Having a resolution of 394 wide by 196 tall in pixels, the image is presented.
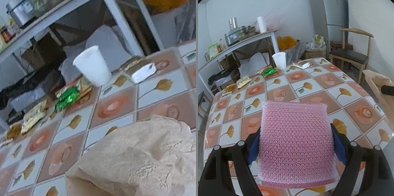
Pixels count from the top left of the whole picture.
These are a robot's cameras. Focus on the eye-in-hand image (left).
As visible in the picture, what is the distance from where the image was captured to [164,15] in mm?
1517

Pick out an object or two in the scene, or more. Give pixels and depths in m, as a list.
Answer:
- crumpled beige paper [142, 169]: 0.101 m

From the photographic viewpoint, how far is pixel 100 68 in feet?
1.775

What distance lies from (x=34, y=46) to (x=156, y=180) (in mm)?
2021

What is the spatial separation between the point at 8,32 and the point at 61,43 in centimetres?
96.7

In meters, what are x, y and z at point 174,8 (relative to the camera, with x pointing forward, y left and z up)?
(1.549, -0.518, 0.694)

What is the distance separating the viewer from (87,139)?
1.306 ft

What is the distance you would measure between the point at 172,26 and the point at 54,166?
4.636 ft

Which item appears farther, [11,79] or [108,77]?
[11,79]

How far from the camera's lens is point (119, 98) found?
0.457 metres

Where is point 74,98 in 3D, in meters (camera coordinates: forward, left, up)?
(0.544, 0.055, 0.001)

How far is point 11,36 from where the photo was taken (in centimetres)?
136.2

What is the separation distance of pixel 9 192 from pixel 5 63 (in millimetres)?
1652

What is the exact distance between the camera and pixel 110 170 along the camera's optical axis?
11.2 centimetres

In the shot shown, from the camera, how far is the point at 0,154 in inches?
24.71

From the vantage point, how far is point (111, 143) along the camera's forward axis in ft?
0.418

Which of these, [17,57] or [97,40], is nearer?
[97,40]

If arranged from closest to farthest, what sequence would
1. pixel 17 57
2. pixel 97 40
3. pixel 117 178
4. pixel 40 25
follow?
pixel 117 178
pixel 40 25
pixel 97 40
pixel 17 57
